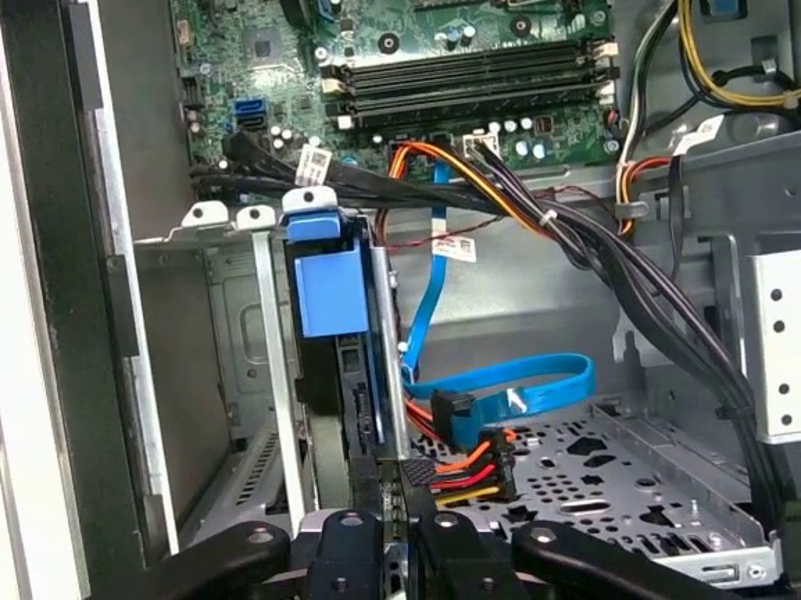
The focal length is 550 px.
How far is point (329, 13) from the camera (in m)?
0.307
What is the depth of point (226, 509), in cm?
22.8
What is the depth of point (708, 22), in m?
0.316
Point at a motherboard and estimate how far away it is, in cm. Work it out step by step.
Pixel: (351, 43)
Opposite edges: (178, 52), (614, 52)
Size in pixels = 614 - 178 = 436 px
True size ≈ 24.0 cm
Depth = focal length * true size / size in pixels = 550 * 24.0 / 436 = 30.3 cm
